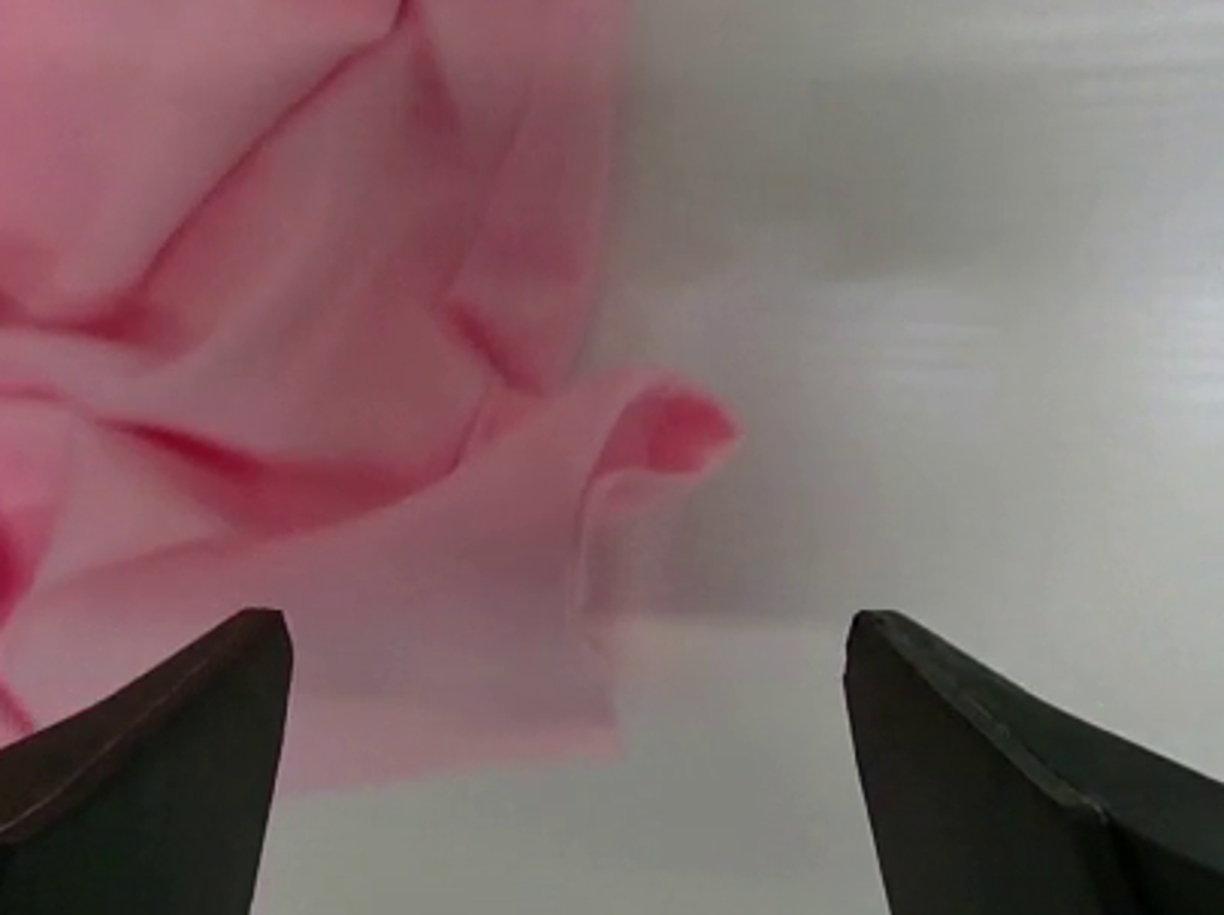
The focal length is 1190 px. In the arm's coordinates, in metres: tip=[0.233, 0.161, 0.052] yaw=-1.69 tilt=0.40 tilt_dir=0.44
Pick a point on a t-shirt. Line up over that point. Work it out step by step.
T-shirt: pixel (143, 170)
Where the gripper would land: (648, 405)
Offset right in the image ≈ -0.087 m
Offset up in the image ≈ 0.036 m
Image right, in the arm's axes = (cos(yaw), sin(yaw)) = (cos(-1.69), sin(-1.69)) = (-0.119, -0.993)
Image up, in the arm's axes = (-sin(yaw), cos(yaw)) = (0.993, -0.119)
Move = offset right * image right + offset up * image up = -0.087 * (-0.119, -0.993) + 0.036 * (0.993, -0.119) = (0.046, 0.082) m
Target = tip + move = (0.233, 0.161) + (0.046, 0.082) = (0.279, 0.243) m
Distance to move = sqrt(0.046^2 + 0.082^2) = 0.094 m
Already lined up (within 0.02 m)? 0.094 >= 0.02, so no
